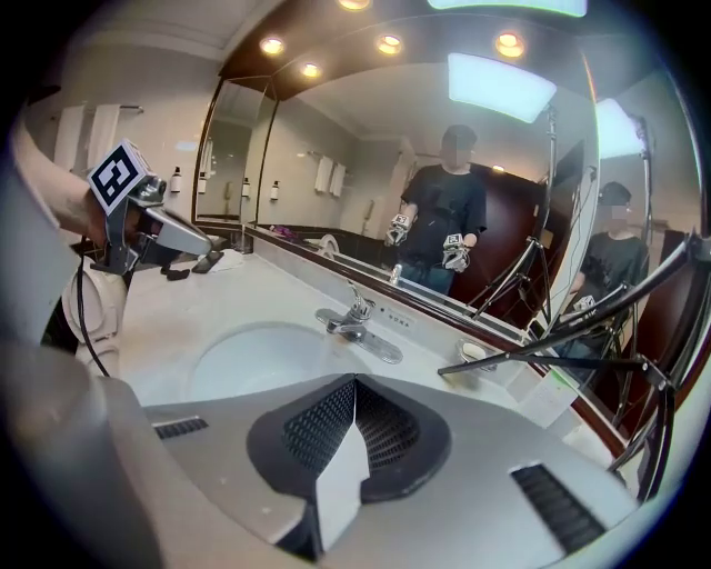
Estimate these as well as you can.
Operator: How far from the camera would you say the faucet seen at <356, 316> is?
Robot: 387mm or so.
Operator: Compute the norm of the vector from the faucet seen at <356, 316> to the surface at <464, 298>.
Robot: ~1411mm
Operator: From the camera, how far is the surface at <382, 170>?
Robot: Close to 1690mm.
